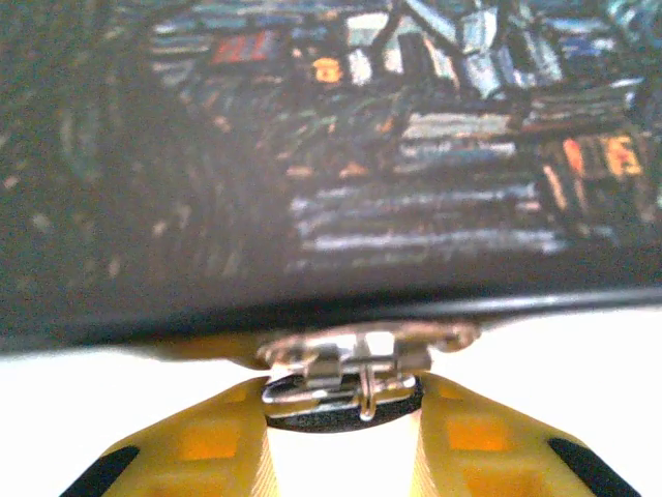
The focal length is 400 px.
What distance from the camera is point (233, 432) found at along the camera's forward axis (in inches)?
2.78

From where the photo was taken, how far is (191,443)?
69 mm

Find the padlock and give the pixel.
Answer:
(353, 369)

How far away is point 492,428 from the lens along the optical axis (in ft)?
0.23

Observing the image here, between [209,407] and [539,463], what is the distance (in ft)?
0.19

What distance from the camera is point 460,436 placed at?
0.07m

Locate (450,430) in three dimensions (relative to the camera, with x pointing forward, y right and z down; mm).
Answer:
(70, 20, 32)

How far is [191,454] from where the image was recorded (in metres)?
0.07

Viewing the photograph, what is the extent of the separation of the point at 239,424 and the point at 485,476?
41 millimetres

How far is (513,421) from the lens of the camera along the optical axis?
69 mm

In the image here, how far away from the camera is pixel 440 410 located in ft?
0.24

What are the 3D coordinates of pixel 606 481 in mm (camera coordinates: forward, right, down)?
(54, 37, 31)

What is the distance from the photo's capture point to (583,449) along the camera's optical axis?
6.0 cm

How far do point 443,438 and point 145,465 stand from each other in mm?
47
